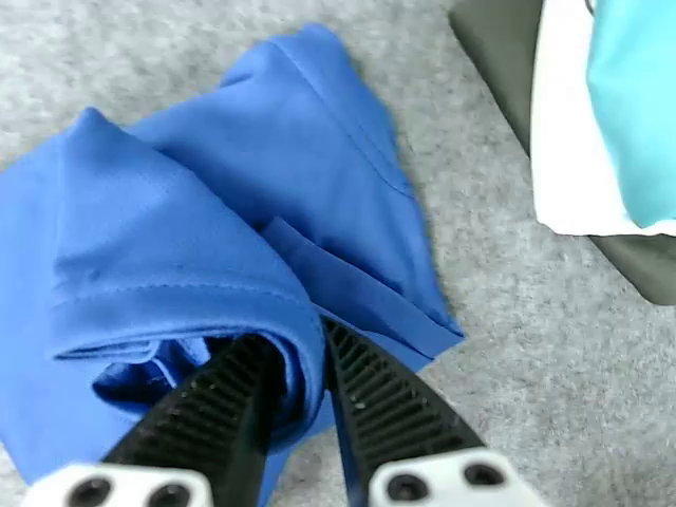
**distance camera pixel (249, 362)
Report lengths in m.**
About 0.105 meters.

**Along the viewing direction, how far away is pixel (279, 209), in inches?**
About 7.1 inches.

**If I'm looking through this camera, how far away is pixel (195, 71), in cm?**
About 18.7 centimeters.

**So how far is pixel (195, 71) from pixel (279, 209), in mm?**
About 64 millimeters.

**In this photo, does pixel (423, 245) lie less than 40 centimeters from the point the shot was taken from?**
Yes.

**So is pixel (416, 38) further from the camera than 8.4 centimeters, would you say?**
Yes.

